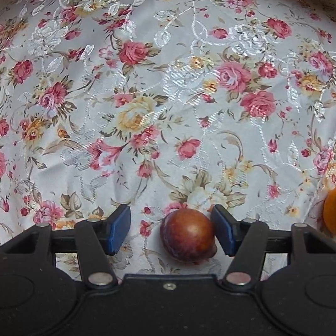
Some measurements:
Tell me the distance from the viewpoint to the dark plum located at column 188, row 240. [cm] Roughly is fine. The camera is 14 cm from the dark plum located at column 188, row 240.
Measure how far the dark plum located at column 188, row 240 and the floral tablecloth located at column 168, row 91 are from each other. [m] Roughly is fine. About 0.11 m, straight-line.
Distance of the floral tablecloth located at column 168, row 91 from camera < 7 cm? No
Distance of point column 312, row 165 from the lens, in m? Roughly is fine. Roughly 0.17 m.
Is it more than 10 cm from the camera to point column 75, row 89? Yes
